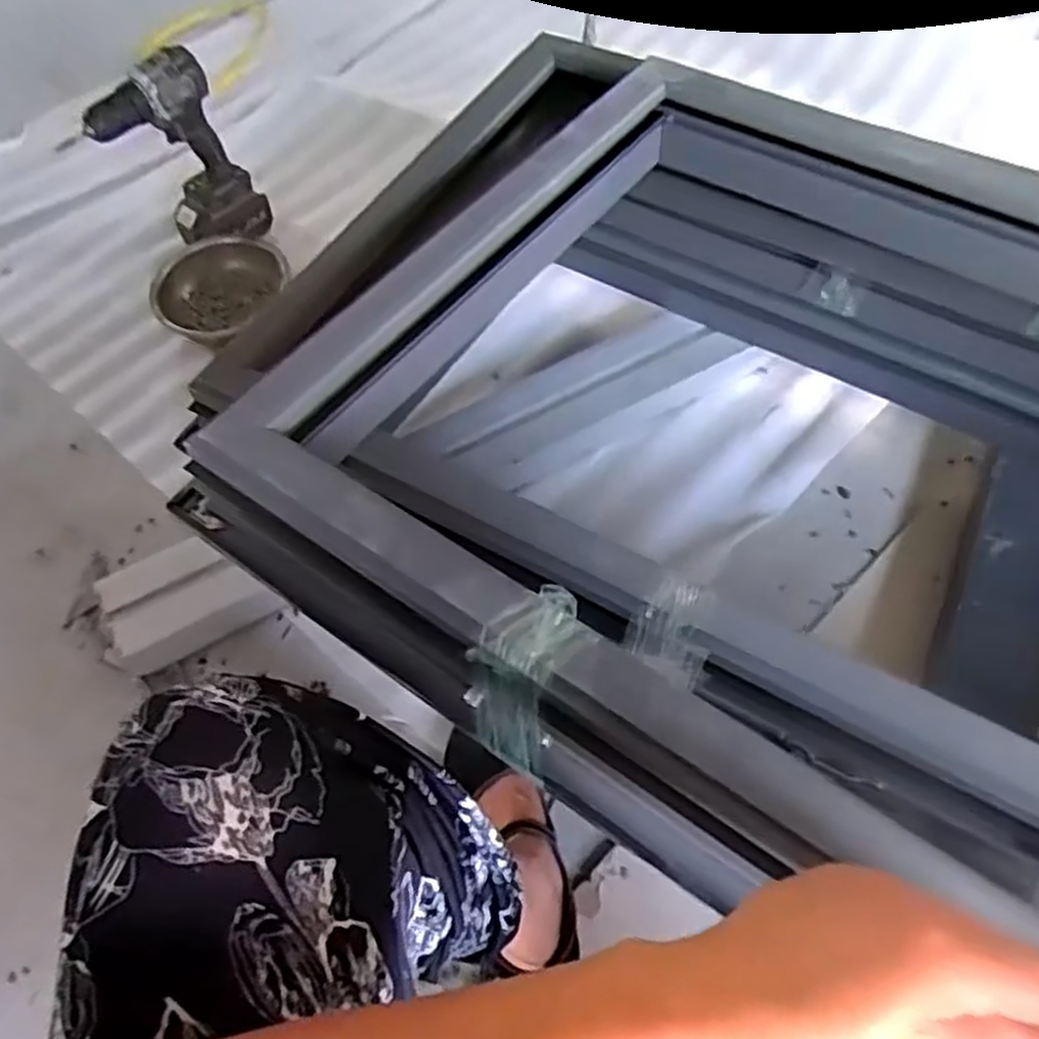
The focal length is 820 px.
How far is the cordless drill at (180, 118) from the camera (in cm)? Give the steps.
Edges: (125, 78), (262, 236)
True size: about 26.6 cm
Size in pixels = sqrt((262 - 125)^2 + (236 - 78)^2) = 209 px
Depth = focal length * true size / size in pixels = 820 * 26.6 / 209 = 104.4 cm
